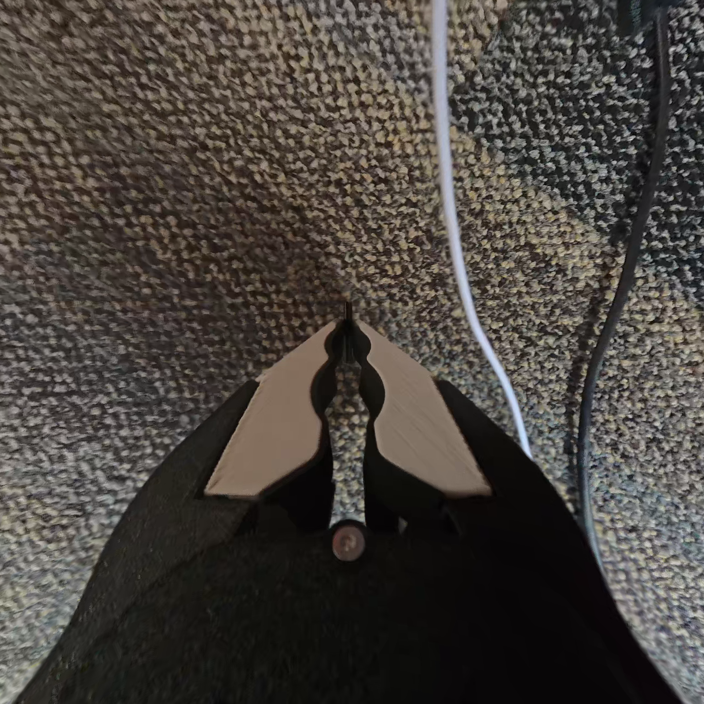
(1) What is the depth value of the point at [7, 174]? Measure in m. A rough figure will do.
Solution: around 0.15 m
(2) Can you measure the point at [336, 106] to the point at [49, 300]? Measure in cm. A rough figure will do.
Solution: around 18 cm
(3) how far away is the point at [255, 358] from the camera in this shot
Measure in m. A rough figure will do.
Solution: around 0.16 m
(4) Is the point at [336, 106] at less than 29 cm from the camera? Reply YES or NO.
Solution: YES
